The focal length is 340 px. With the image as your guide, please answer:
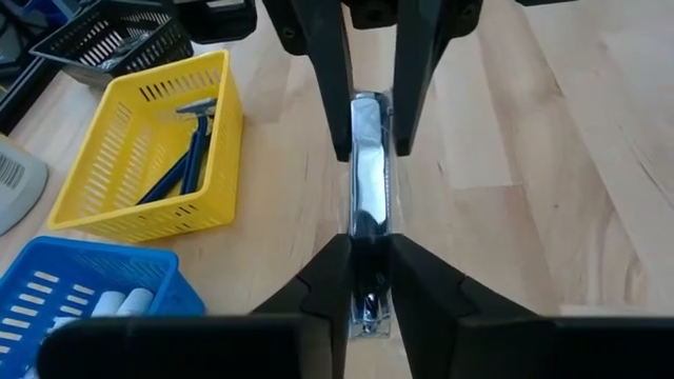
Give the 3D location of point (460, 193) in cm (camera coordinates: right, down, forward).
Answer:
(8.2, 0.0, 23.1)

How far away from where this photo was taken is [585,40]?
11.26 inches

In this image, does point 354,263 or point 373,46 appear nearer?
point 354,263

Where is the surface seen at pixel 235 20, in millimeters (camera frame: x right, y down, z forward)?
(-52, -86, 170)

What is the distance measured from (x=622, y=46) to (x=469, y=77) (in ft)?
0.400

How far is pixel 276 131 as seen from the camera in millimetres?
302

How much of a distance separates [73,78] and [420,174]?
42.8cm

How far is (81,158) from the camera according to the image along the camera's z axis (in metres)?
0.246

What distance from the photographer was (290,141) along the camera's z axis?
0.291 metres

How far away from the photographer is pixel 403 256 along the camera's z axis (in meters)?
0.086

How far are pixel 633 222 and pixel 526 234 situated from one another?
60mm

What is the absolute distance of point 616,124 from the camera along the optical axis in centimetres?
23.5

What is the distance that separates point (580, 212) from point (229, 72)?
272mm

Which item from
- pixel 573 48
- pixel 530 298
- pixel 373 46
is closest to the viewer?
pixel 530 298

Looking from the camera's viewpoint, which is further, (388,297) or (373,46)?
(373,46)

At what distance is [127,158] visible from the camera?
0.936 feet

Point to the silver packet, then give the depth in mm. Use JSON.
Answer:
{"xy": [368, 190], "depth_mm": 105}

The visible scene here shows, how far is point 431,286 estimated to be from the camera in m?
0.070
